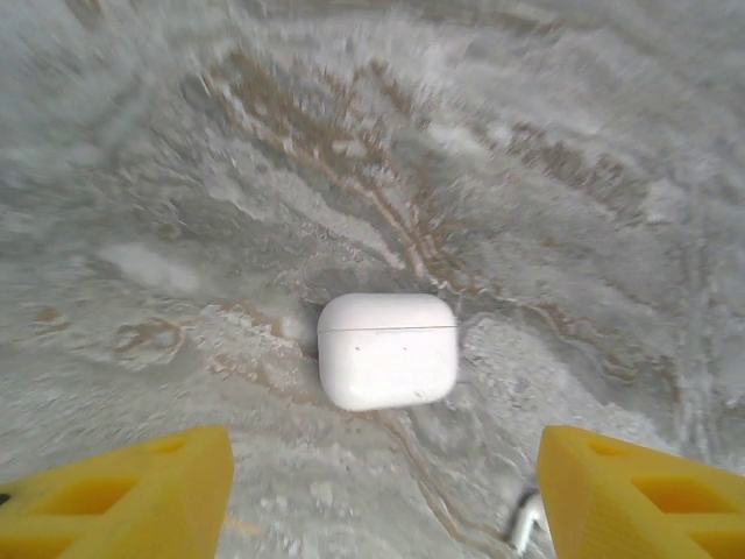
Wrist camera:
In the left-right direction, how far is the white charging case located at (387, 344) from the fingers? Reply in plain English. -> Probably 0.3 centimetres right.
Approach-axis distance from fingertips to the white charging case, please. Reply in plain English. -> Something like 7.7 centimetres.
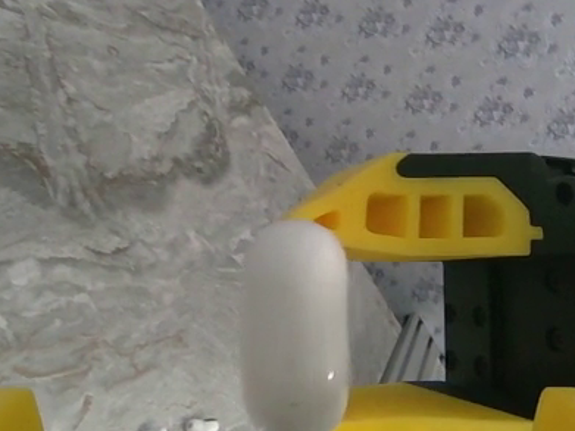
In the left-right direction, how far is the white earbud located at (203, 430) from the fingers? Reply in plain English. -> Probably 5.0 centimetres left.
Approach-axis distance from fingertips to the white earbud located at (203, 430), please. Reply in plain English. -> Something like 22.3 centimetres.
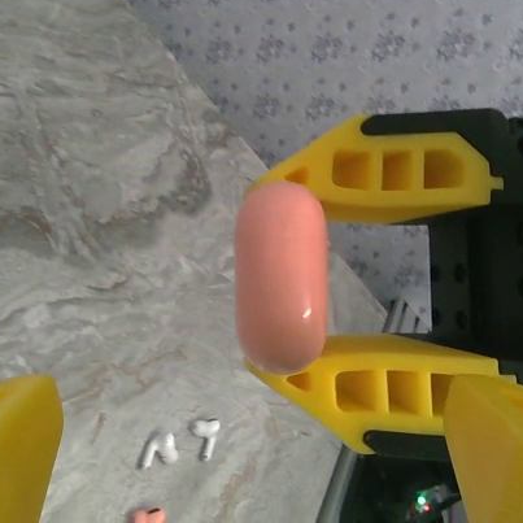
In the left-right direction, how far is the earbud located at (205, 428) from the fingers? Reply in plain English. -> Probably 3.1 centimetres left.
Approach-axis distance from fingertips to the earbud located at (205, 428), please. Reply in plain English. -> Something like 22.7 centimetres.
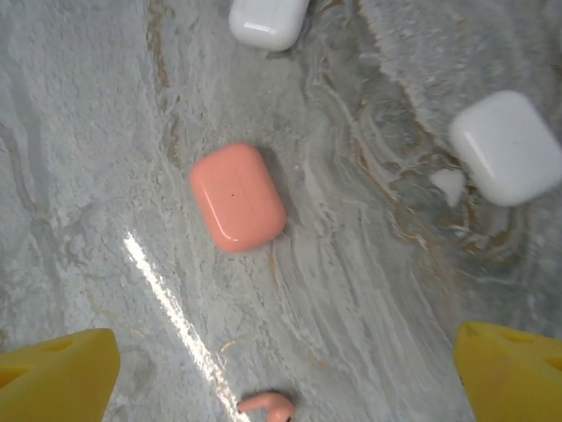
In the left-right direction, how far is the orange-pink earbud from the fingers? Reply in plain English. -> Probably 0.3 centimetres left.
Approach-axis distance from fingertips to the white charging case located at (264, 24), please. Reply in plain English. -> Something like 15.8 centimetres.
